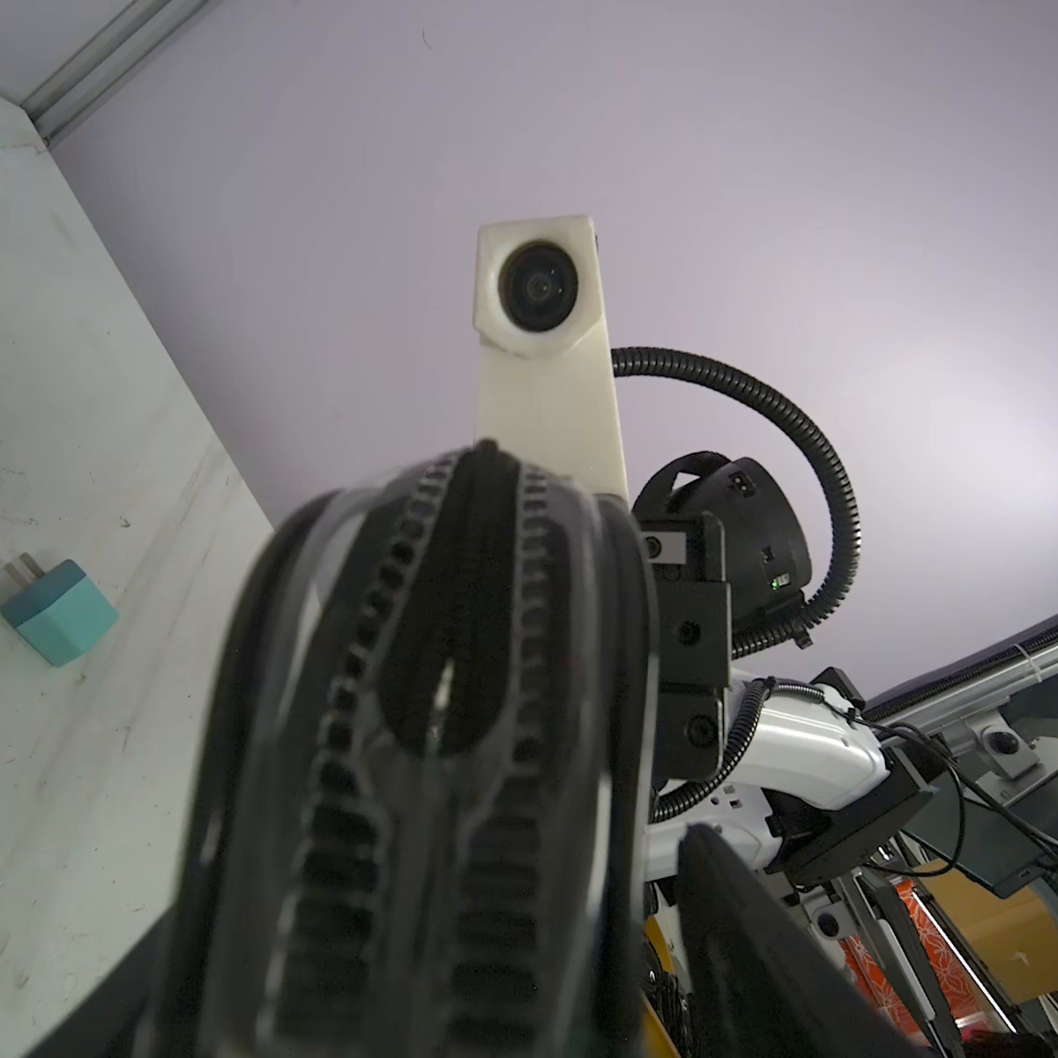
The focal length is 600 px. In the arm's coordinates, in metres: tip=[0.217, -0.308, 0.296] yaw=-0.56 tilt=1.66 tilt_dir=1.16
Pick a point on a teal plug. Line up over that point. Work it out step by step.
Teal plug: at (60, 612)
Where the gripper would land: left of the image
Gap right in the image ≈ -0.069 m (as if seen from straight overhead; perspective puts the point's pixel right of the landing spot)
Gap up in the image ≈ 0.236 m
Image right, in the arm's axes = (cos(yaw), sin(yaw)) = (cos(-0.56), sin(-0.56)) = (0.847, -0.531)
Image up, in the arm's axes = (-sin(yaw), cos(yaw)) = (0.531, 0.847)
Move = gap right × image right + gap up × image up = -0.069 × (0.847, -0.531) + 0.236 × (0.531, 0.847) = (0.067, 0.237) m
Goal = tip + move = (0.217, -0.308) + (0.067, 0.237) = (0.284, -0.071) m
Distance to move = √(0.067² + 0.237²) = 0.246 m
Lined up before moving (within 0.02 m)? 0.246 ≥ 0.02, so no
